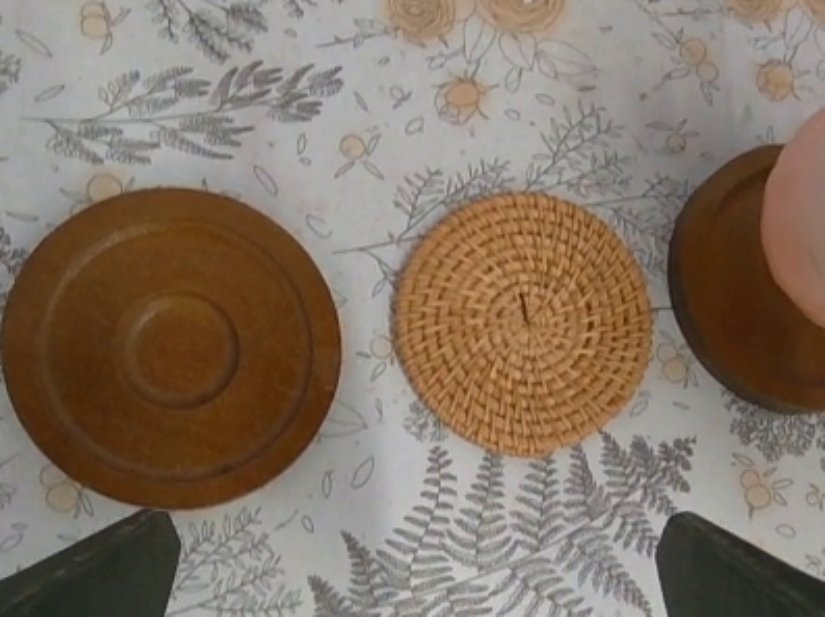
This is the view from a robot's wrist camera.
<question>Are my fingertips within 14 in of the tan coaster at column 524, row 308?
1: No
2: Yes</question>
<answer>2: Yes</answer>
